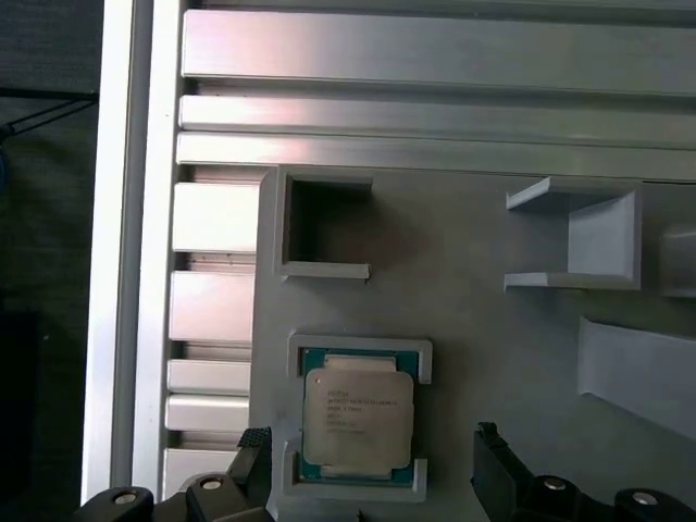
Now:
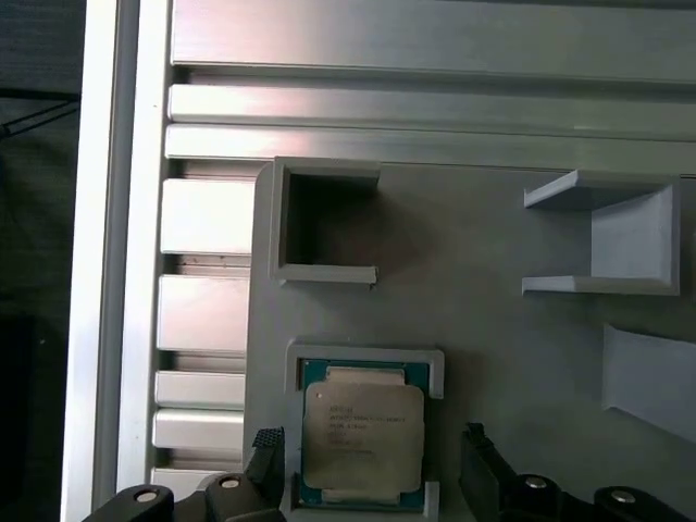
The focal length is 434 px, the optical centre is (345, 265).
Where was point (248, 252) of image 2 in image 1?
[253, 251]
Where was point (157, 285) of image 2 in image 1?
[169, 281]
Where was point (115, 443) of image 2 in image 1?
[131, 425]
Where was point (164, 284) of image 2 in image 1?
[176, 280]
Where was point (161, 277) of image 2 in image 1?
[173, 274]
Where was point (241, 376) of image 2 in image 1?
[247, 364]
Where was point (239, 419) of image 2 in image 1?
[245, 404]
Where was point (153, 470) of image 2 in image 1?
[166, 450]
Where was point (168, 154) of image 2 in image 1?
[179, 160]
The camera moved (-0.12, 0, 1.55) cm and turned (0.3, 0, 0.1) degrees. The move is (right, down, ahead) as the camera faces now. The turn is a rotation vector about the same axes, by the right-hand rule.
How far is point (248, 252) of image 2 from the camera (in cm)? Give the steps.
Same point in image 1: (253, 251)
Lens distortion: small
Without the rotation = (253, 251) rotated by (-0.3, 0, -0.1) degrees = (253, 253)
Parallax in x = 253 - 248 = 5 px, too small to triangulate
Estimated depth ≈ 17.7 cm
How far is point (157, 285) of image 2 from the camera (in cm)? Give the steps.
Same point in image 1: (169, 281)
Lens distortion: small
Without the rotation = (169, 281) rotated by (-0.3, 0, -0.1) degrees = (169, 284)
Parallax in x = 169 - 157 = 12 px
Pixels from centre = 169 - 345 = -176 px
Depth = (focal length × move right - pixels from centre × move ahead) / parallax = (434 × (-0.12) - (-176) × 1.55) / 12 = (-52.08 - (-272.8)) / 12 = 220.72 / 12 = 18.4 cm
